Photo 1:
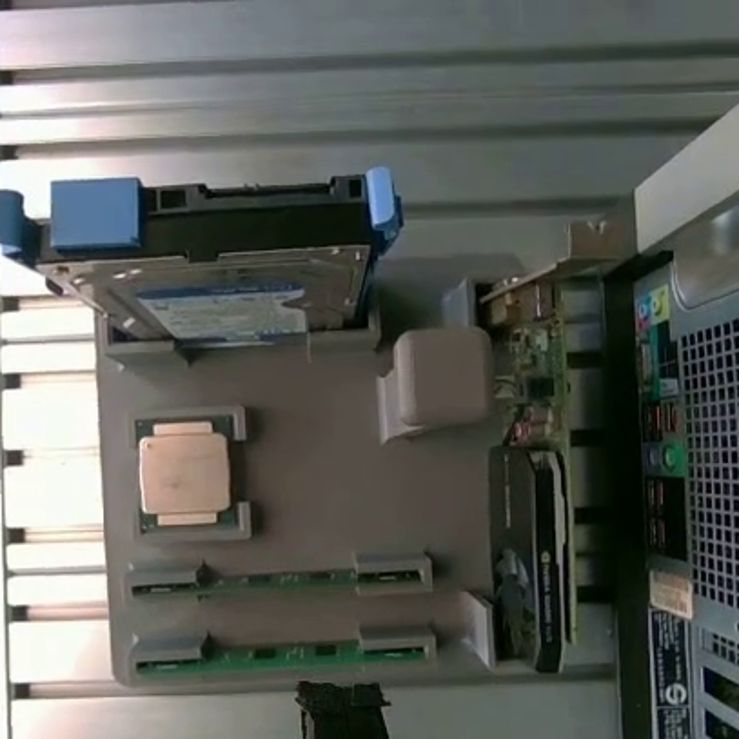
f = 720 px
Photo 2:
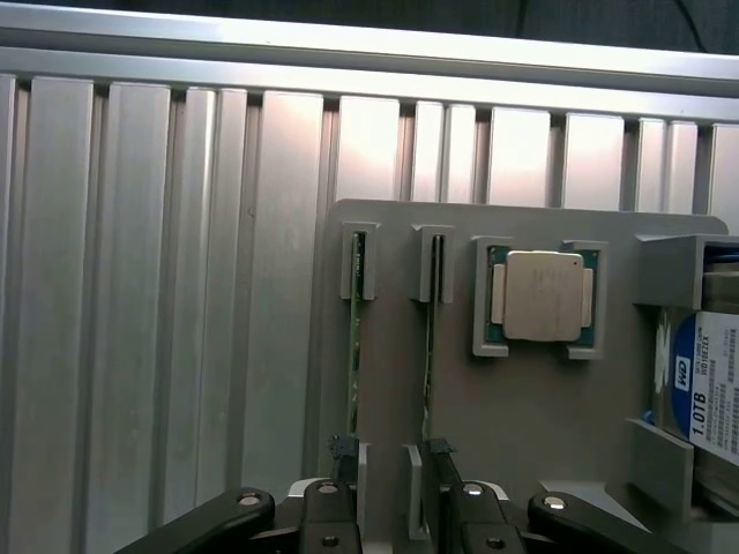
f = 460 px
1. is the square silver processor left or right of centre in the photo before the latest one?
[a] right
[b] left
b
